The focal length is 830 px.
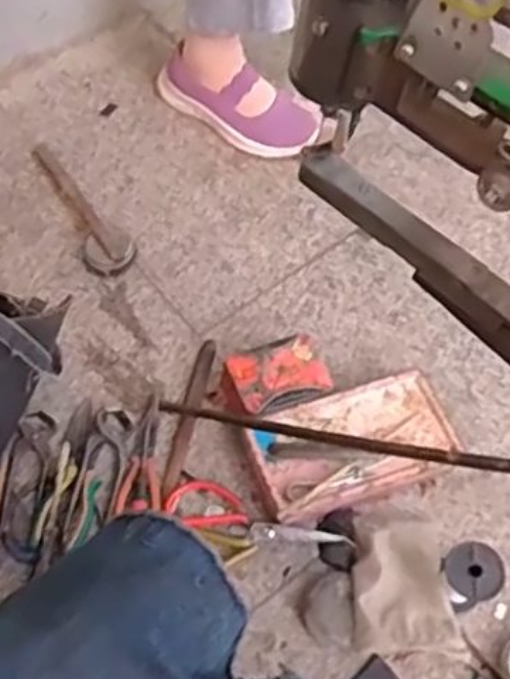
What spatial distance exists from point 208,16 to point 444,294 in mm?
720

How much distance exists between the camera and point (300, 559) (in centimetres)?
94.9

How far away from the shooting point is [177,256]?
115.6 cm

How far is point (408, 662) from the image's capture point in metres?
0.90

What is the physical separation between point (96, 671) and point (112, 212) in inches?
32.19

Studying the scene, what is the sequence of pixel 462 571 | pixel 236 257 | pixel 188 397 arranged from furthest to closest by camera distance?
pixel 236 257
pixel 188 397
pixel 462 571

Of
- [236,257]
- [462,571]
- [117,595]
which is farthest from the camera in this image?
[236,257]

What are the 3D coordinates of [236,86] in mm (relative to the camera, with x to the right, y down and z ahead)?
(-28, -371, 1218)

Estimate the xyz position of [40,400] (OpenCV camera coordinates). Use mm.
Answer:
(-265, 75, 1003)

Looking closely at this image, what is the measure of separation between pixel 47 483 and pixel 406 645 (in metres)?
0.43

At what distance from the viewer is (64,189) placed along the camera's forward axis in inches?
47.13

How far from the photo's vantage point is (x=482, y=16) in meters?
0.41

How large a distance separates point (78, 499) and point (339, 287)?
1.495ft

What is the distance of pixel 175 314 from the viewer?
1104 mm

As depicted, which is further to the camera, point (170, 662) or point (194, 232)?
point (194, 232)

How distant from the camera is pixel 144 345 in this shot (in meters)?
1.08

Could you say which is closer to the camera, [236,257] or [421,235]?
[421,235]

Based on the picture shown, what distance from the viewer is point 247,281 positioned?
1.15m

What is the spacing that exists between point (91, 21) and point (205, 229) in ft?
1.53

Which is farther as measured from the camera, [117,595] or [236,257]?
[236,257]

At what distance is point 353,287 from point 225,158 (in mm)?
291

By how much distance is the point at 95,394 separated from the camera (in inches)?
40.25

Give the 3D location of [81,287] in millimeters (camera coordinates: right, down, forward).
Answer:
(-238, -72, 1117)
